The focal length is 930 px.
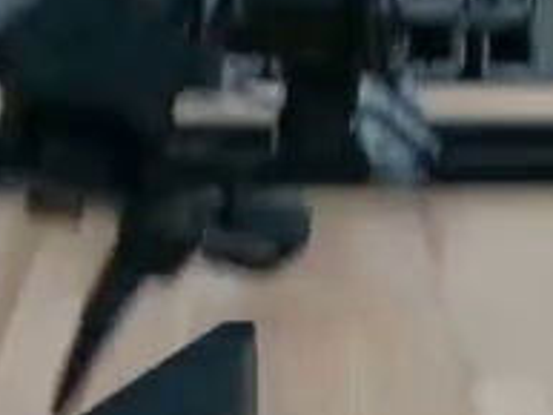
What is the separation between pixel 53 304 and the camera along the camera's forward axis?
1.689 feet

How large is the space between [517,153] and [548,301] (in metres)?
0.161

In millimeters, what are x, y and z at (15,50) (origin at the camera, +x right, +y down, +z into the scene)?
(-90, -55, 330)

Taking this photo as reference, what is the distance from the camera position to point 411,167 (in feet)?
2.050

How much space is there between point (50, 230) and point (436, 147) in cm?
26.2

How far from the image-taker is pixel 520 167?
63.5cm

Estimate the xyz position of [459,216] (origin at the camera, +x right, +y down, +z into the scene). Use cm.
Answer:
(12.1, 0.6, 59.9)

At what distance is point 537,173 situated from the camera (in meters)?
0.638

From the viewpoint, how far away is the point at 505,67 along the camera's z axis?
226.6 centimetres

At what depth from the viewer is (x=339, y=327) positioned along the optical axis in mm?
497

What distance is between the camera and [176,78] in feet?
0.999

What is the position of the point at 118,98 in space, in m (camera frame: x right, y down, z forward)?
(-0.053, -0.037, 0.318)

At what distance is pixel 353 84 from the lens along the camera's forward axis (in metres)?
0.618

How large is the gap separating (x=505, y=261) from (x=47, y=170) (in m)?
0.309

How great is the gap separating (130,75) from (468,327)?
0.263m

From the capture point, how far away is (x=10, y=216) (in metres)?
0.601

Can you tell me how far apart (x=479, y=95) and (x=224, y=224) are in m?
0.474
